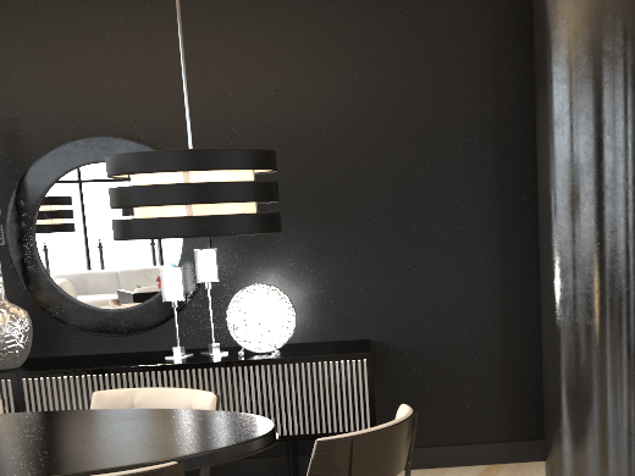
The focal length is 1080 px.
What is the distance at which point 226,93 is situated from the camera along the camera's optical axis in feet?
19.8

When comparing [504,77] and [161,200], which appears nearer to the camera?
[161,200]

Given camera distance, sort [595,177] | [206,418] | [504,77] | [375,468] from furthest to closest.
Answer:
[504,77] > [595,177] > [206,418] > [375,468]

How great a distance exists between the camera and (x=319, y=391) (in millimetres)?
5466

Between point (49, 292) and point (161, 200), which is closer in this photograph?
point (161, 200)

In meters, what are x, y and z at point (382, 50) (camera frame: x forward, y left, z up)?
(6.01, -0.36, 0.98)

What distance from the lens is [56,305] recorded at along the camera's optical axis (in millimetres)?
6062

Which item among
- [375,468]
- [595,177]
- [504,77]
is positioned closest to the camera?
[375,468]

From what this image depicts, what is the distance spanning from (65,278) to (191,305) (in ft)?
2.22

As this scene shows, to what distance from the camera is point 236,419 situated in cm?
383

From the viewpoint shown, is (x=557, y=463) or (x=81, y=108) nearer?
(x=557, y=463)

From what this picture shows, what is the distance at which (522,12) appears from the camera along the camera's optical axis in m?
5.99

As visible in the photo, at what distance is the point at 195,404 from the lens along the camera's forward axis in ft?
14.0

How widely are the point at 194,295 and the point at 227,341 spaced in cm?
30

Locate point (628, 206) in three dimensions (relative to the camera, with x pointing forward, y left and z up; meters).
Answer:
(5.35, -1.54, 0.16)

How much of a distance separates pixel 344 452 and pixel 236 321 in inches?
91.9

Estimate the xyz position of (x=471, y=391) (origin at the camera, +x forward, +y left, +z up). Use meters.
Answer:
(6.05, -0.87, -0.86)

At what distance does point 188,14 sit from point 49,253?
1.46 metres

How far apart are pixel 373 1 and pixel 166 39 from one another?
3.61 feet

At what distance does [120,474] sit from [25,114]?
3.50 m

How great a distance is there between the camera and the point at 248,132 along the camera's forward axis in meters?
6.04

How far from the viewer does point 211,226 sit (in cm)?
338

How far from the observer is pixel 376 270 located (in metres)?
6.04
